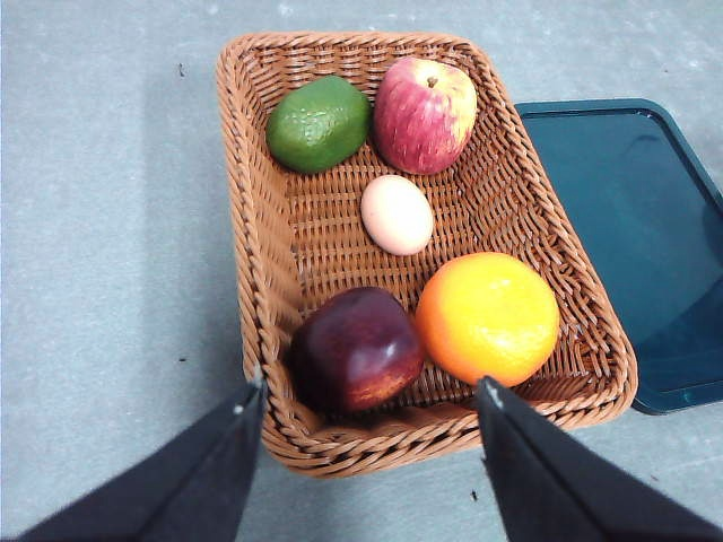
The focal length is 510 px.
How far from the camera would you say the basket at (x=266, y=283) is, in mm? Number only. 265
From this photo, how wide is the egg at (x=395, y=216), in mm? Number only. 46
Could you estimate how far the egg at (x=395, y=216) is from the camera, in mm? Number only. 319
